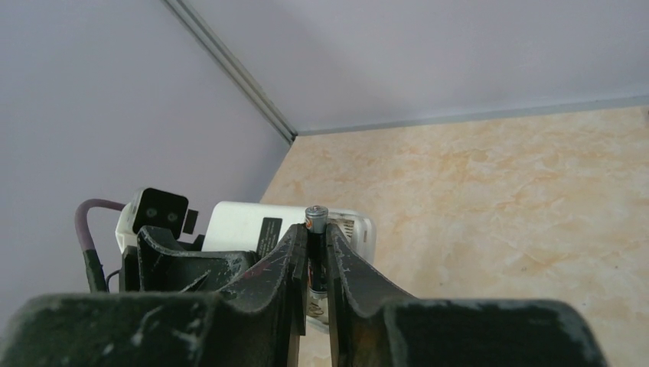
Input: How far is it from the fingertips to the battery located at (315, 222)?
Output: 0.013 meters
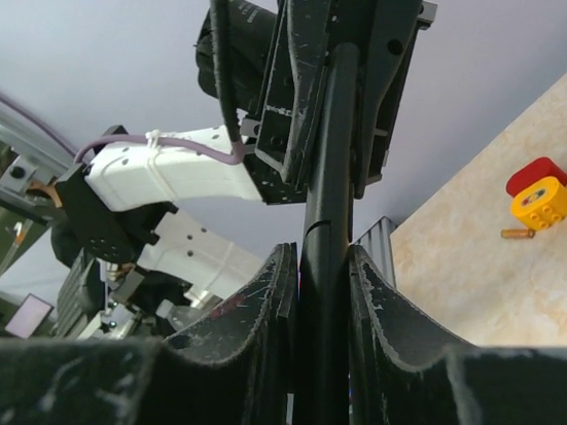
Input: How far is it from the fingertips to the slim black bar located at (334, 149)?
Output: 0.036 meters
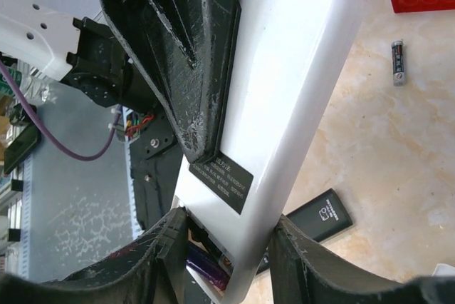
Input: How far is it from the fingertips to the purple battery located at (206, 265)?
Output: 0.026 meters
